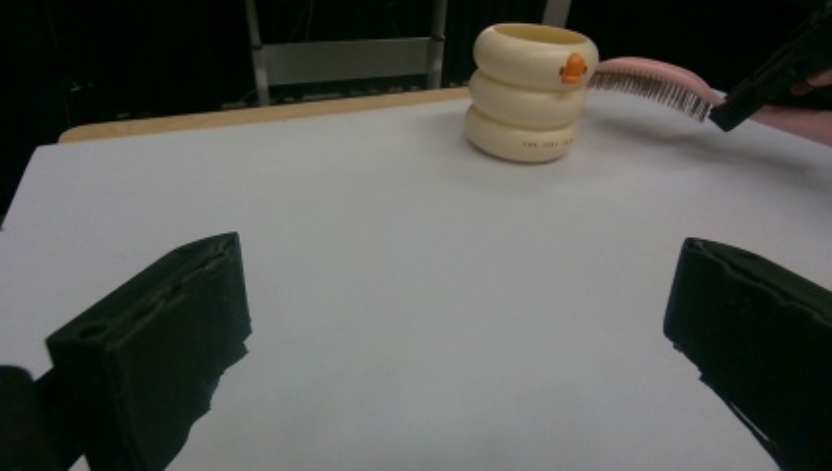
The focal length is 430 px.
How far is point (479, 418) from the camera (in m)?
0.178
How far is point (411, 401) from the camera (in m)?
0.183
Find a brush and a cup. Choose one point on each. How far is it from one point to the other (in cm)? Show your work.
Brush: at (654, 89), depth ≈ 41.7 cm
Cup: at (534, 93), depth ≈ 33.9 cm
Difference in the image plane ≈ 14.3 cm
Depth difference = 41.7 - 33.9 = 7.8 cm
Distance = sqrt(difference in the image plane^2 + depth difference^2) = sqrt(14.3^2 + 7.8^2) = 16.3 cm
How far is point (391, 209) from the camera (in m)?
0.303
